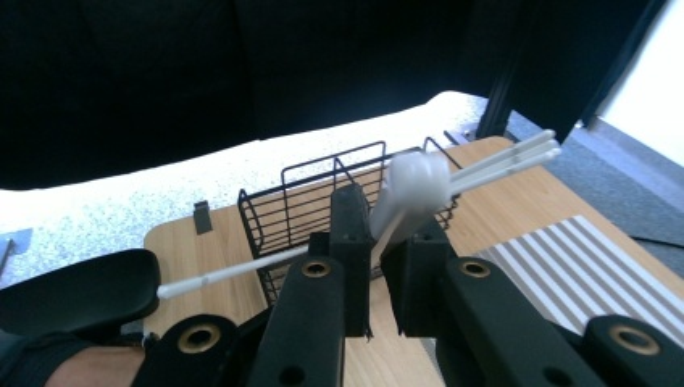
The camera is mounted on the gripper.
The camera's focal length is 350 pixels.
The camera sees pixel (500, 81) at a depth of one hundred forty-one centimetres.
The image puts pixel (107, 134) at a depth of one hundred six centimetres.
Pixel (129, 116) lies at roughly one hundred five centimetres from the camera.
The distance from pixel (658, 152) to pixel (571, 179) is thirty-eight centimetres.
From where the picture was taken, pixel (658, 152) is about one hundred forty-four centimetres away.
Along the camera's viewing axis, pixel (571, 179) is one hundred forty-three centimetres out.
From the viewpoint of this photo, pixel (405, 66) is one hundred thirty-two centimetres away.
